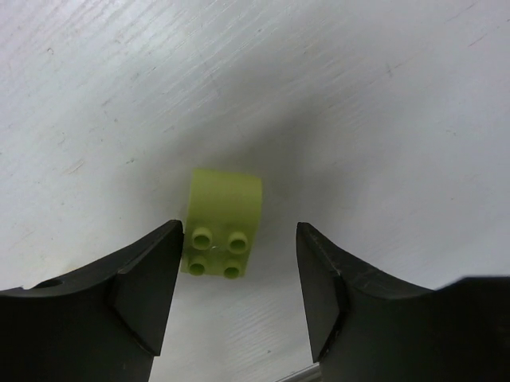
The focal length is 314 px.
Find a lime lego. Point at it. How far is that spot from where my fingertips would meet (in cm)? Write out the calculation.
Where the fingertips would meet: at (238, 229), depth: about 14.9 cm
Lime lego: at (221, 208), depth: about 13.0 cm
Ahead = object depth - fingertip depth = 13.0 - 14.9 = -1.9 cm
Right of the fingertips: about -0.6 cm
Down from the fingertips: about -1.1 cm
Distance = sqrt(ahead^2 + right^2 + down^2) = sqrt((-1.9)^2 + (-0.6)^2 + (-1.1)^2) = 2.3 cm
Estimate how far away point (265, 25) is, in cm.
11.6
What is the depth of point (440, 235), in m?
0.176
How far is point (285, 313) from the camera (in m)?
0.199
